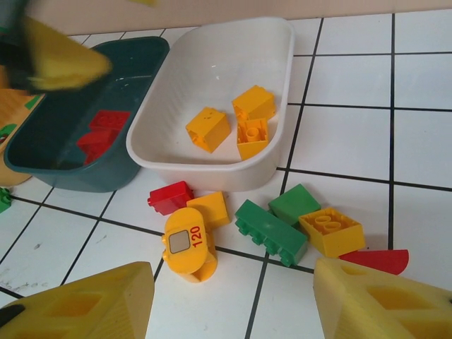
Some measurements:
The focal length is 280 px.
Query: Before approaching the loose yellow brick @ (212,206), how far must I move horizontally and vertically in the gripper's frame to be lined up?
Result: You'd move 15 millimetres left and 82 millimetres down.
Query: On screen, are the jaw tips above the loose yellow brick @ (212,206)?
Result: No.
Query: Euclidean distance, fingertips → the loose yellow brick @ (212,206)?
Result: That's about 186 millimetres.
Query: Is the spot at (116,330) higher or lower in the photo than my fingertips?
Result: In the photo, the spot at (116,330) appears lower than the fingertips.
